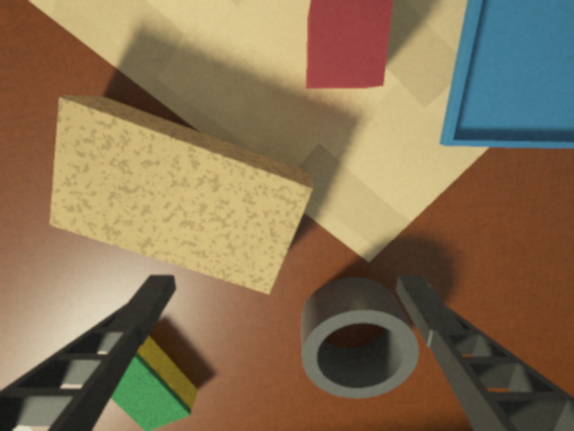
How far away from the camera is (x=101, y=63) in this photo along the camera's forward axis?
0.22 m

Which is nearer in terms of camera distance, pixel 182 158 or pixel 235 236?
pixel 182 158

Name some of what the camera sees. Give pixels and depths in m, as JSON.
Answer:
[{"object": "block", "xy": [348, 43], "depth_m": 0.175}, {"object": "box", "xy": [174, 192], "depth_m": 0.211}, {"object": "sponge", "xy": [154, 390], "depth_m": 0.307}]

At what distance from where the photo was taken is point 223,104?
23.3 cm

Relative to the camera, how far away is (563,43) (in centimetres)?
21.0

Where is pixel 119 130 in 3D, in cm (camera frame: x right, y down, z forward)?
(-11.1, -5.6, 19.7)

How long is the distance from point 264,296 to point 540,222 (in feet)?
0.86

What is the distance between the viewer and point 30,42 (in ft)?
0.72

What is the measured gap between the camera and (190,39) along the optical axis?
0.711 feet

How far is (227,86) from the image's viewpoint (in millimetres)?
228

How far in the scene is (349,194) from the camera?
25.7 cm

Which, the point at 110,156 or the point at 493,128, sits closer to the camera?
the point at 110,156

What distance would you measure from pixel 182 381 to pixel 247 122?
286 mm

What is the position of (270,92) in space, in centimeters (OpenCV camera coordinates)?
(-1.2, -9.4, 22.9)

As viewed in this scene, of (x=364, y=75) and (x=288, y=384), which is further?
(x=288, y=384)

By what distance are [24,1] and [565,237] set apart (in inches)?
18.60

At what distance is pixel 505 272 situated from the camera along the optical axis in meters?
0.28

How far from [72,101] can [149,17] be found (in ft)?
0.27
